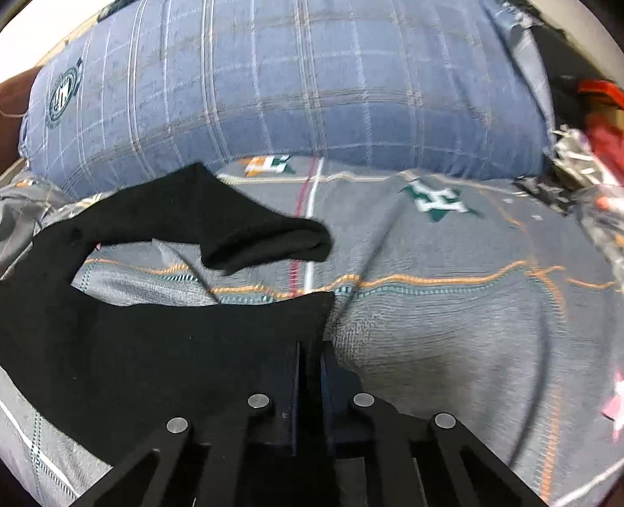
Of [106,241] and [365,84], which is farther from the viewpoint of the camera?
[365,84]

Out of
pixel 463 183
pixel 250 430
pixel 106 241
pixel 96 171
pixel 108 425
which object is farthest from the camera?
pixel 96 171

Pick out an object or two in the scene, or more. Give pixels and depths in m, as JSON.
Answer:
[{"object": "pants", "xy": [132, 346], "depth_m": 0.139}]

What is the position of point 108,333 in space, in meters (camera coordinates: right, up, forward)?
(-0.152, -0.055, 0.145)

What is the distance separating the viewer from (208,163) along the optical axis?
399mm

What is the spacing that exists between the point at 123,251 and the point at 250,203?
14.7cm

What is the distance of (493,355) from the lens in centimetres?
12.5

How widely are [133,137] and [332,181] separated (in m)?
0.370

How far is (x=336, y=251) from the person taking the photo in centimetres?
20.0

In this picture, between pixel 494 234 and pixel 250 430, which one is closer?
pixel 250 430

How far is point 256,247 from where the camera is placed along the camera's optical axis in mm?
191

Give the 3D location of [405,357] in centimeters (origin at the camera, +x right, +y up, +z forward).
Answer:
(5.4, -5.8, 13.5)

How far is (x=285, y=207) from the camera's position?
10.11 inches

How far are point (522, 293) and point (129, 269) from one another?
1.092ft

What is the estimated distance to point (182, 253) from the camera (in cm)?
20.4

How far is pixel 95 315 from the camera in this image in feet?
0.512

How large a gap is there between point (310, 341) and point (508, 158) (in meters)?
0.478

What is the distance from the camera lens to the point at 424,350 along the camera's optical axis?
0.447 ft
